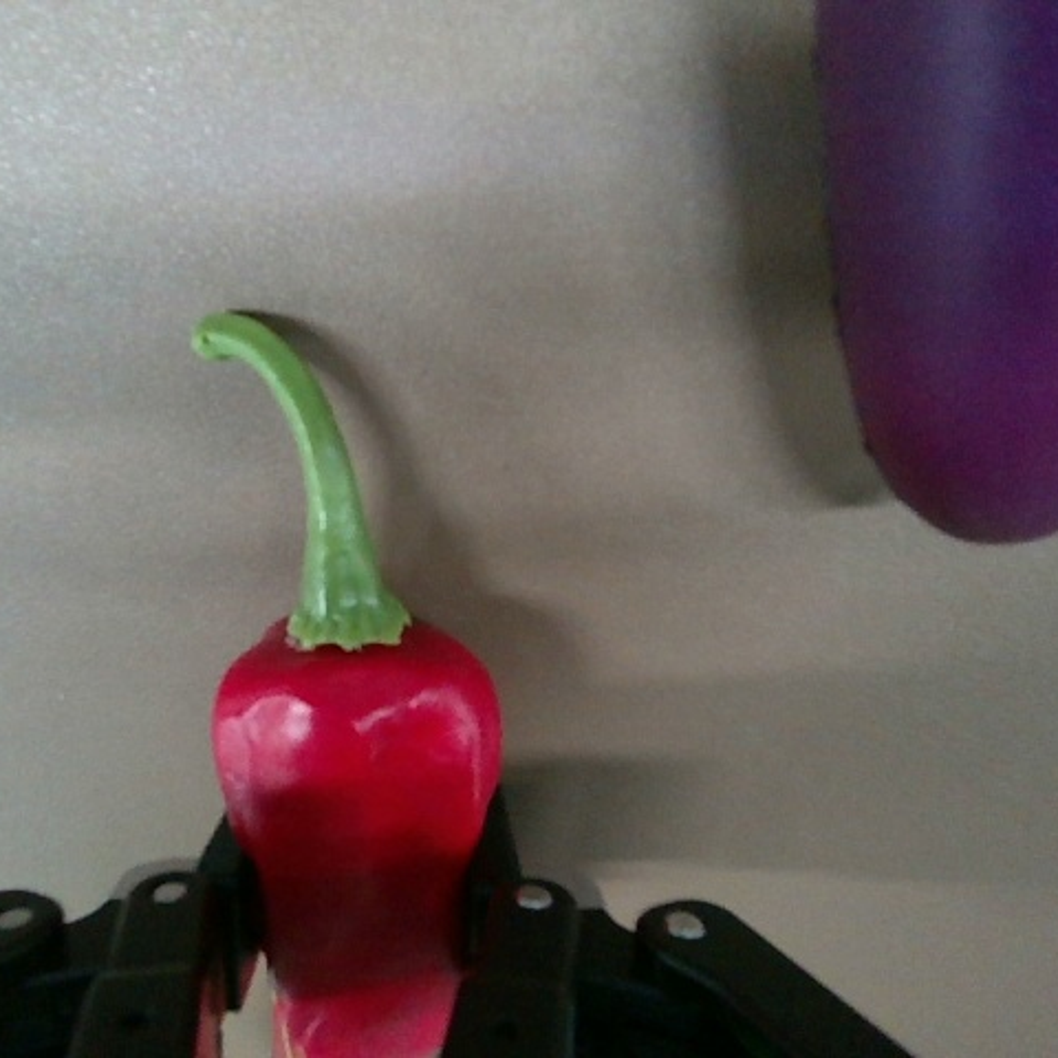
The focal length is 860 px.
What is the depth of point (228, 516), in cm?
13.7
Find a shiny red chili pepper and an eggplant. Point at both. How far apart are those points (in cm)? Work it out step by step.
Shiny red chili pepper: pixel (355, 726), depth ≈ 11.6 cm
Eggplant: pixel (973, 111), depth ≈ 7.1 cm
Difference across the image ≈ 8.2 cm
Depth difference = 11.6 − 7.1 = 4.5 cm
Distance = √(difference across the image² + depth difference²) = √(8.2² + 4.5²) = 9.4 cm
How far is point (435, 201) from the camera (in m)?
0.11
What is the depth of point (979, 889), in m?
0.14
